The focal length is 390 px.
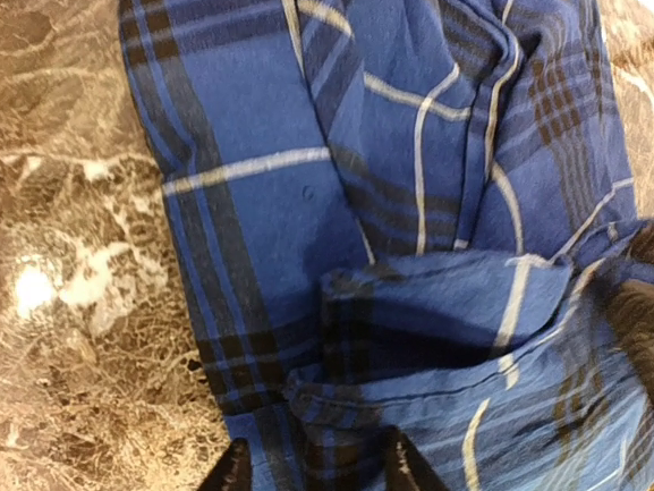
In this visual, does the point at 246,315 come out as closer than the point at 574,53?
Yes

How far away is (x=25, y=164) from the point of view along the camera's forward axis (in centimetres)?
9.4

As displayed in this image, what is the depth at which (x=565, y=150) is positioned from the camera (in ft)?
0.479

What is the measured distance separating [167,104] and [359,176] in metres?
0.059

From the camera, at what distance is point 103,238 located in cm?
10.3

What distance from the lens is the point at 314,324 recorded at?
0.108 meters

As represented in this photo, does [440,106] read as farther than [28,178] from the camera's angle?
Yes

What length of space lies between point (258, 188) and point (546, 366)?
10.3 centimetres

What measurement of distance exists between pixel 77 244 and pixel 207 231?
44mm

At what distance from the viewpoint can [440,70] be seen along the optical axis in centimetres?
11.9

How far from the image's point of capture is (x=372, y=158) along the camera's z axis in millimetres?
122

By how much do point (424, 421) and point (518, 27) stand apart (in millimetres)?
162

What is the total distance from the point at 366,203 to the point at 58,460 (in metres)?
0.131

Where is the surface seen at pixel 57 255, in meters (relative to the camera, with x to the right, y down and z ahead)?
(-0.081, 0.003, 0.098)

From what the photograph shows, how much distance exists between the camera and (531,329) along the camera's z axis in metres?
0.092

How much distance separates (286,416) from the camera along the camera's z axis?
0.107m

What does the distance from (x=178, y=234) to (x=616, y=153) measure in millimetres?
249

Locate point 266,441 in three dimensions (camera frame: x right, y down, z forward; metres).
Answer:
(-0.018, 0.059, 0.106)

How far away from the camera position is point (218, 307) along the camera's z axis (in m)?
0.102

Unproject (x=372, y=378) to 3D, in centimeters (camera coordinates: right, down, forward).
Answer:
(1.3, 3.8, 10.7)
